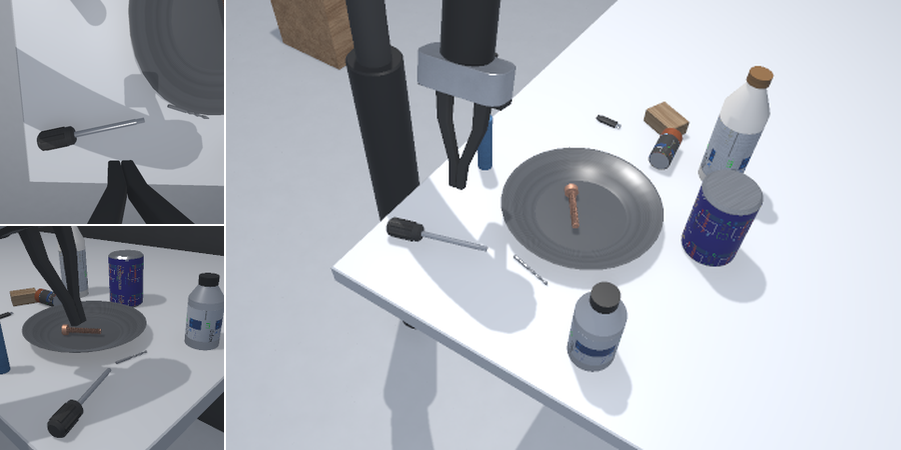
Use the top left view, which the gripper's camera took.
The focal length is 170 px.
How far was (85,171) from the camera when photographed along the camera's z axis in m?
0.246

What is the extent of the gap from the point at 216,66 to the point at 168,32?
0.227 ft

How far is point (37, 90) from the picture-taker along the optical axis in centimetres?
18.8

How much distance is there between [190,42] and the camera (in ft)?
0.604

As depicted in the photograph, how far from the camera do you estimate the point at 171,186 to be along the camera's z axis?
1.400m

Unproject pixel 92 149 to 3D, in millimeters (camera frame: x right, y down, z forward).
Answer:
(-27, 50, 231)

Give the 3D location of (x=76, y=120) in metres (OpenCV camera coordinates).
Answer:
(-0.045, 0.010, 0.210)

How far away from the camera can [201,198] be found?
150.5 centimetres

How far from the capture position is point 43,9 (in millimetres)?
157

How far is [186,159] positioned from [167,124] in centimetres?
6.9

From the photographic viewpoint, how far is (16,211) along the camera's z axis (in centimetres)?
132.9

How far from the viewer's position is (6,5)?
76.0cm

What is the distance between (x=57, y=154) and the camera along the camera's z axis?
22.8 cm

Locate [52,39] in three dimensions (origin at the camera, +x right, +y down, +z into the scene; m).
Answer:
(-0.060, -0.072, 0.169)
